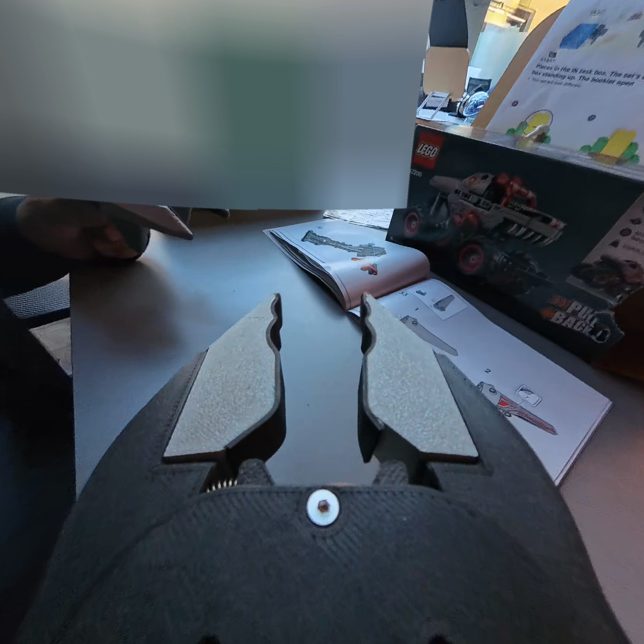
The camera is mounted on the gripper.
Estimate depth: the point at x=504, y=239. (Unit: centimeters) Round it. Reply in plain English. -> It's roughly 27 centimeters from the lens.
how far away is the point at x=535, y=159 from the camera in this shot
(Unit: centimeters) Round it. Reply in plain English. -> It's 23 centimeters away.
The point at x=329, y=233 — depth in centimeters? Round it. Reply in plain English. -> The point at x=329, y=233 sits about 38 centimeters away.
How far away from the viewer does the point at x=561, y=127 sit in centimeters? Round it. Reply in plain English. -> About 32 centimeters from the camera.
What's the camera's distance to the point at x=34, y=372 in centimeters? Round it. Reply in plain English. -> It's 21 centimeters away.
